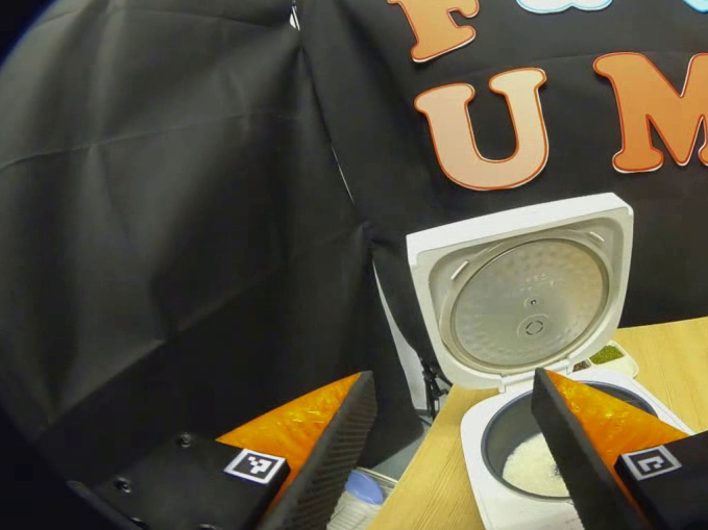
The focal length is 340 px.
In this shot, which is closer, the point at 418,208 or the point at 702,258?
the point at 702,258

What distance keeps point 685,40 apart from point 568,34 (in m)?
0.284

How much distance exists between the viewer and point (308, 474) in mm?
76

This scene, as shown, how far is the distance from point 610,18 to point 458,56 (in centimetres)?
38.9

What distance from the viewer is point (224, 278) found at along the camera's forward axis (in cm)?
64.0

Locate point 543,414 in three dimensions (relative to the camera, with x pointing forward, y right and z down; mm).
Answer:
(111, 74, 76)

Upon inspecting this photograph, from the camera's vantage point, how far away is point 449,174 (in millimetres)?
769

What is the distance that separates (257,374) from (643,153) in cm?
97.0

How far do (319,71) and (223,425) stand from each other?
3.539 feet

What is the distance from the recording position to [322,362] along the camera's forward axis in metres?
0.821

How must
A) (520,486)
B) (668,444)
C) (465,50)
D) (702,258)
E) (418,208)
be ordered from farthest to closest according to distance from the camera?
(418,208) > (465,50) > (702,258) > (520,486) > (668,444)

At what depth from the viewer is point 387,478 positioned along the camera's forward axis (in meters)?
1.128

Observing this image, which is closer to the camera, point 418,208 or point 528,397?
point 528,397

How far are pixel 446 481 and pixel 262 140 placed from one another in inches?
34.31

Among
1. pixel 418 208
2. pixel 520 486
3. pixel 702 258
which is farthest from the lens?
pixel 418 208

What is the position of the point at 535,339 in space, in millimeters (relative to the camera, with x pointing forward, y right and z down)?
(322, 196, 100)

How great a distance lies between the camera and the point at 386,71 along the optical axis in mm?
774

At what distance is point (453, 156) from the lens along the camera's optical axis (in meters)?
0.742

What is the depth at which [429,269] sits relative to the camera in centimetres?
28.7

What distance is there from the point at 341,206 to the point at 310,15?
2.541 feet

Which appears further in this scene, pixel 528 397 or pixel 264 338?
pixel 264 338

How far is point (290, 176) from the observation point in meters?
0.809

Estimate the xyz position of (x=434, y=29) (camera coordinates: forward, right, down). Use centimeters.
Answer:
(62.3, 15.0, -67.2)
